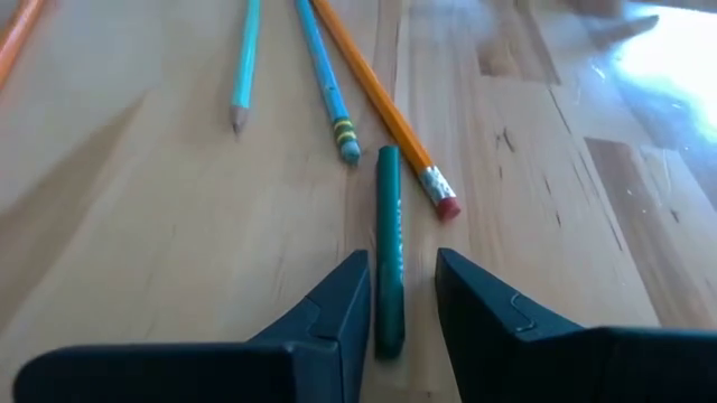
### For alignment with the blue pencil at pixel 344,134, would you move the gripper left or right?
left

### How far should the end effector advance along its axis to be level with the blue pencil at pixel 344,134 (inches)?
0.7 in

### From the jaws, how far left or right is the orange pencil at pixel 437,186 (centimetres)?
1.0 cm to the right

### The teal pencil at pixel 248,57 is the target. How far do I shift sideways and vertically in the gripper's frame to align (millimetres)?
54 mm to the left, 59 mm up

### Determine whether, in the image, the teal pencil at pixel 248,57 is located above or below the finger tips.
above

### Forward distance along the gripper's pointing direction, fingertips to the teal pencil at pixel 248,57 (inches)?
1.8 in

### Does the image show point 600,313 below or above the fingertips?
below

